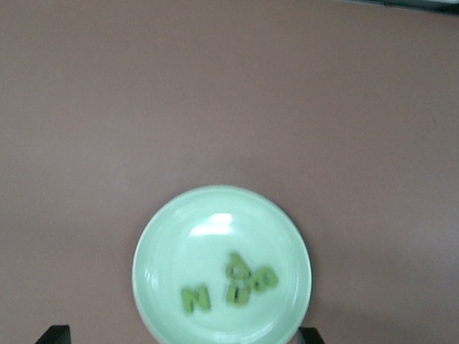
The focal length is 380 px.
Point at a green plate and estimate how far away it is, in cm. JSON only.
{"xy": [210, 223], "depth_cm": 45.0}
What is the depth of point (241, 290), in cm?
43.8
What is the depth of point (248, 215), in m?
0.440
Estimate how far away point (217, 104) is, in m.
0.454
